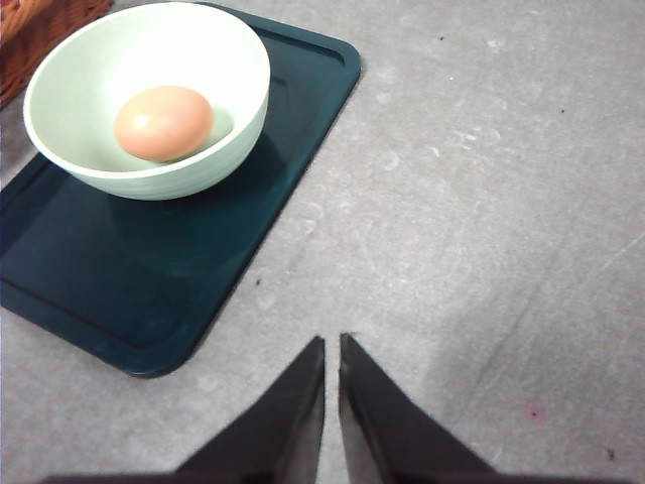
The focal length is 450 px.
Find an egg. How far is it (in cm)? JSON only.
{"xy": [164, 121], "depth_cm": 26.3}
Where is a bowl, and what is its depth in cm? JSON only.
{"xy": [194, 45], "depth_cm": 28.5}
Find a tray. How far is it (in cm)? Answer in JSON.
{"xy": [126, 277], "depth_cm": 25.8}
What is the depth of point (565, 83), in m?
0.33
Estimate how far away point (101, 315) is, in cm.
24.8
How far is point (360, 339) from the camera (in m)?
0.24
